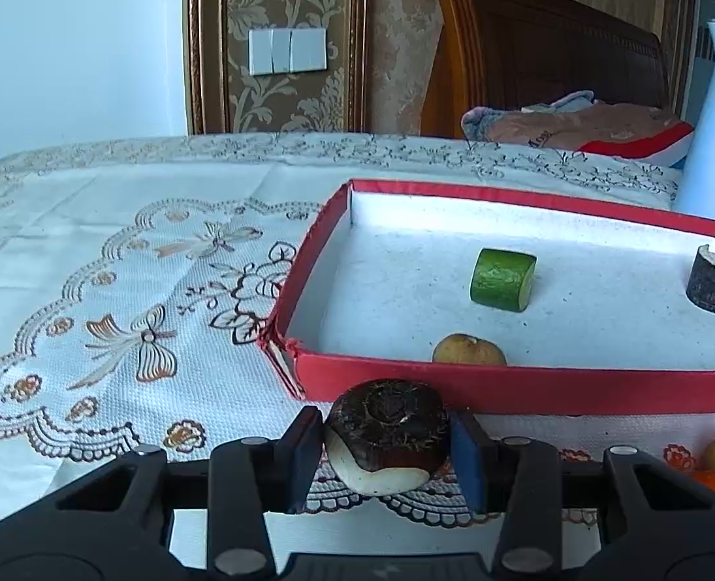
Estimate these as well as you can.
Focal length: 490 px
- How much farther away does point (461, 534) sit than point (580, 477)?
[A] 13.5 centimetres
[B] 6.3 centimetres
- B
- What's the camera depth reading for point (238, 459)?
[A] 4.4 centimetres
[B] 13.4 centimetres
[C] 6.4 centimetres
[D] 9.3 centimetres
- D
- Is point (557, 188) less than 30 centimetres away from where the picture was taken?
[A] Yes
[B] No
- B
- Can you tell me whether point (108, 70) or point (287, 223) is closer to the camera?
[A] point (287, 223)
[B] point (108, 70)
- A
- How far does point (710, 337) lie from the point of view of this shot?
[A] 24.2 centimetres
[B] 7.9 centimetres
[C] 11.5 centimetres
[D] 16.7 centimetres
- A
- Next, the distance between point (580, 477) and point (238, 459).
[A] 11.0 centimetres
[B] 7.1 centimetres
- B
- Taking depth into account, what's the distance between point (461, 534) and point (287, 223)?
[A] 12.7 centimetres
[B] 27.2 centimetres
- B
